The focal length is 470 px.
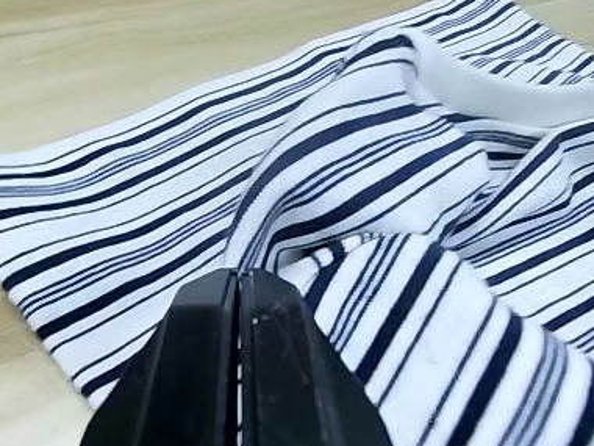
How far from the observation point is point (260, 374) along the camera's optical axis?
2.46 inches

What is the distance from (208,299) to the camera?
0.254 ft

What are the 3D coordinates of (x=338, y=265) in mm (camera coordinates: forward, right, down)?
(105, 9, 9)

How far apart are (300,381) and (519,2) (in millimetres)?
338

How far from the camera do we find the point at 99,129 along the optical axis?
0.166 m

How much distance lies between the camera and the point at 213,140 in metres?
0.174

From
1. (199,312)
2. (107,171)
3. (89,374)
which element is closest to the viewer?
(199,312)

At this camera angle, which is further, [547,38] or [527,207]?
[547,38]

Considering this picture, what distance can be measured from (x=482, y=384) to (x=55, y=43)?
20.6cm

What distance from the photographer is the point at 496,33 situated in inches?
11.14

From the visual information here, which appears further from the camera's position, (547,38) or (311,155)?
(547,38)

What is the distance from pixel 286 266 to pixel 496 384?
49 millimetres

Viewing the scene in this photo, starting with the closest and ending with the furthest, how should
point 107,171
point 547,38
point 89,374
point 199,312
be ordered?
point 199,312, point 89,374, point 107,171, point 547,38

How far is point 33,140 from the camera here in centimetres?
15.8

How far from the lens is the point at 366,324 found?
0.310 ft

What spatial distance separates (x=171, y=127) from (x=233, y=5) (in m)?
0.111

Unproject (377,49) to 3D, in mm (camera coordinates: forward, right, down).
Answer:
(135, 21, -47)

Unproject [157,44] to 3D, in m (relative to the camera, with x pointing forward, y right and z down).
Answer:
(0.214, -0.063, -0.079)

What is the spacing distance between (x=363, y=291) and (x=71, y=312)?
7.6 cm

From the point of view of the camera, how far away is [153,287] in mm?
127

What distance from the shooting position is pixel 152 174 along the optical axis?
0.156 metres

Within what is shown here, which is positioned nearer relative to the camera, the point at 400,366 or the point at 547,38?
the point at 400,366

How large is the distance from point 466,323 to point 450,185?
43mm
